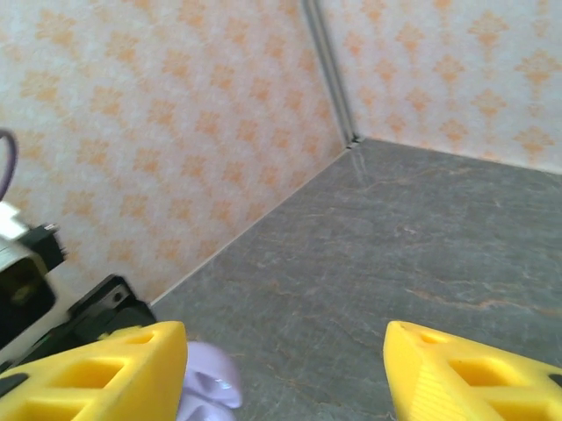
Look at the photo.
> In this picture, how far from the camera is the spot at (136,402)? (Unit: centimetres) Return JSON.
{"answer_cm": 6.5}
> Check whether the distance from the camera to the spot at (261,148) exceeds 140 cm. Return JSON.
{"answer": false}
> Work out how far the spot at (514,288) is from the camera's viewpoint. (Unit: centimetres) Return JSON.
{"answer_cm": 42.7}
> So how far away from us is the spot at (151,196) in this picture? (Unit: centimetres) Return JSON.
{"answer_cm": 68.4}
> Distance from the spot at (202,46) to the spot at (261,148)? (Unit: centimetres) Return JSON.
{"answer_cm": 24.8}
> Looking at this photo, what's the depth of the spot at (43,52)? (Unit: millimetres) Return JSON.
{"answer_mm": 525}
